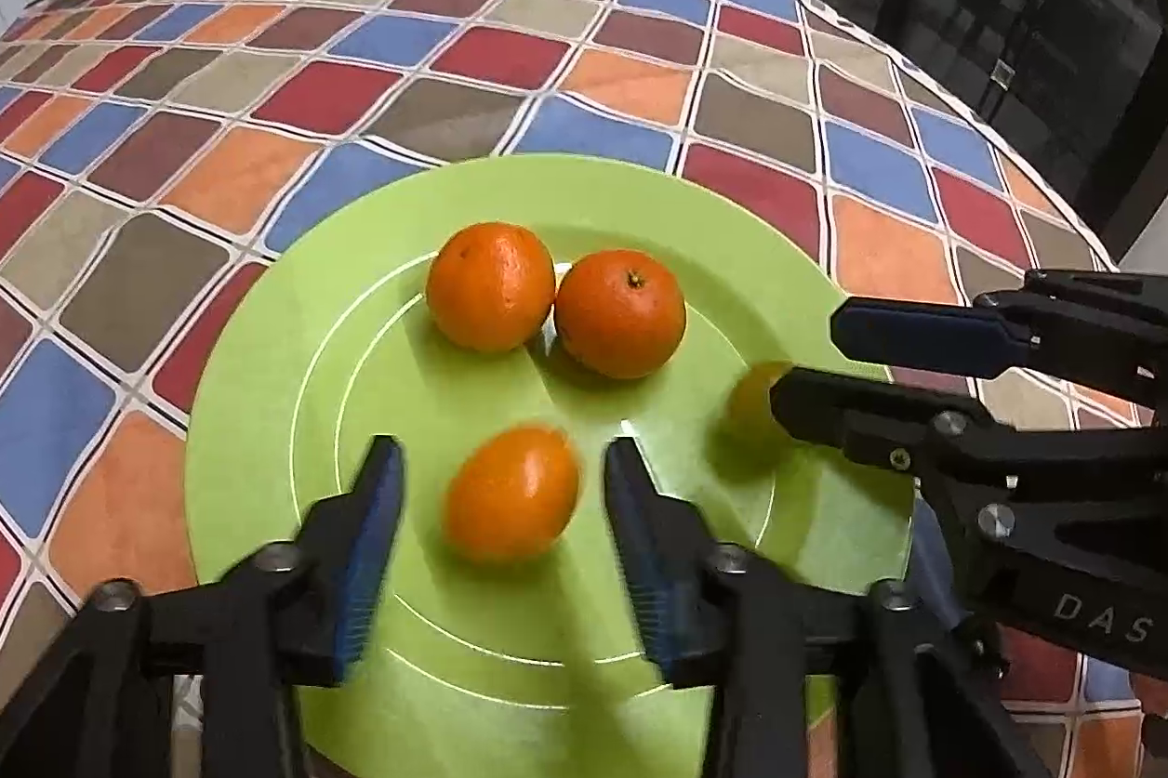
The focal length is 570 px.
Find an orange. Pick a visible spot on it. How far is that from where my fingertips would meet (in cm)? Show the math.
Where the fingertips would meet: pixel (502, 455), depth: about 13.1 cm
Orange: pixel (620, 306), depth: about 16.0 cm
Forward = object depth - fingertip depth = 16.0 - 13.1 = 2.9 cm
Right of the fingertips: about 3.3 cm
Down from the fingertips: about -3.5 cm
Distance = sqrt(forward^2 + right^2 + down^2) = sqrt(2.9^2 + 3.3^2 + (-3.5)^2) = 5.6 cm
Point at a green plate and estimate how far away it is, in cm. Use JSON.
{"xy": [507, 700], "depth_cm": 11.5}
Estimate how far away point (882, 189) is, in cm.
25.2
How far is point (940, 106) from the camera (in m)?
0.320
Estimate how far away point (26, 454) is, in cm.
15.9
